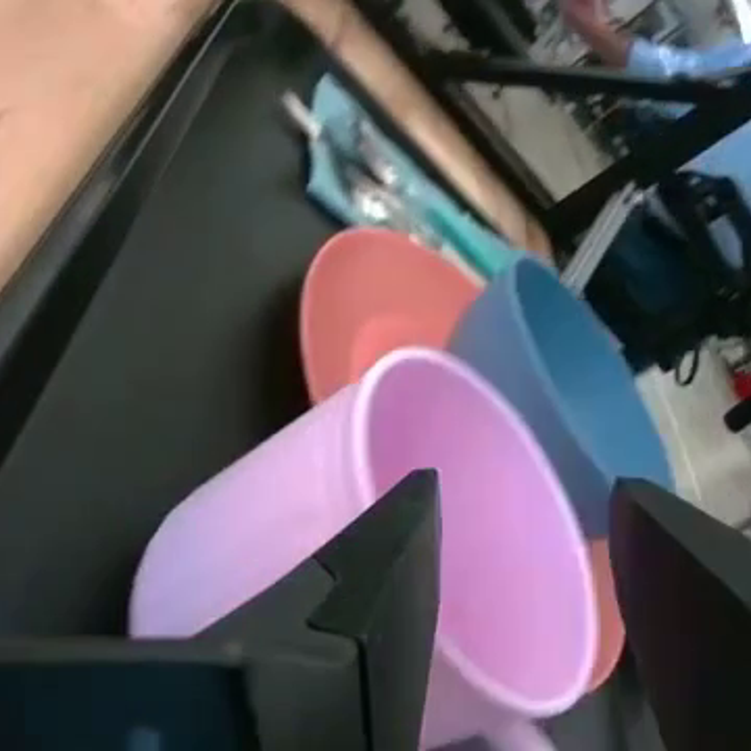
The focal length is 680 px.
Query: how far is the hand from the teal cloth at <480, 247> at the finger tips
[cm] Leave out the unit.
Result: 40.0
